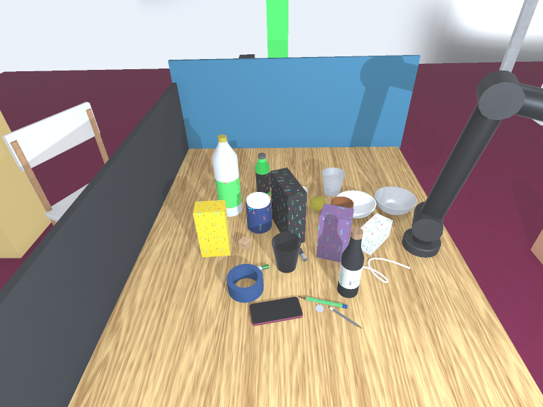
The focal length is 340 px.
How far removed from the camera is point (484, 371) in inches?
31.71

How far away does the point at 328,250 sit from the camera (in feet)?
3.545

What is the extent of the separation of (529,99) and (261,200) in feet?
2.500

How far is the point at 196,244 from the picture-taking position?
1179 millimetres

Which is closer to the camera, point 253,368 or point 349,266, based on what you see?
point 253,368

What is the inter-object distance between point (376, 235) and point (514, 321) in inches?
41.88

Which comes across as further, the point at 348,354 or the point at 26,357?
the point at 348,354

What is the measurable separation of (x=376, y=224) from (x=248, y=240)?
42.7 centimetres

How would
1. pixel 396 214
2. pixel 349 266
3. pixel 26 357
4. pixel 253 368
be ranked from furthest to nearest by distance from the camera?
pixel 396 214, pixel 349 266, pixel 253 368, pixel 26 357

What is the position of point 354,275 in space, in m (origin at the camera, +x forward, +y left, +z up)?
(0.924, -0.225, -0.194)

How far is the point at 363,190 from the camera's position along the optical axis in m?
1.416

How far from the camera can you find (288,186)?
1.081 m

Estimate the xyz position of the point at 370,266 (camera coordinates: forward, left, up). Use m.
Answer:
(1.079, -0.314, -0.199)

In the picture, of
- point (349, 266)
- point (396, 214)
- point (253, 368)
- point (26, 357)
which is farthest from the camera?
point (396, 214)

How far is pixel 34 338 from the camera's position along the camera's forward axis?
66.4cm

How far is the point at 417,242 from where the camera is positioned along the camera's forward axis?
1.105 m

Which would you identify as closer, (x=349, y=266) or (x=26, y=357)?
(x=26, y=357)

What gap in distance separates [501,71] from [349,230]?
544 mm

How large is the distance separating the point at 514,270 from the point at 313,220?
133.4 cm

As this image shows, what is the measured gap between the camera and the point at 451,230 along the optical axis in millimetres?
2118

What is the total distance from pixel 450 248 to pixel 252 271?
26.01 inches

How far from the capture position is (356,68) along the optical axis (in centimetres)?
149.7

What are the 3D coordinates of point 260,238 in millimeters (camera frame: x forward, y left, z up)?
(1196, 37, -123)
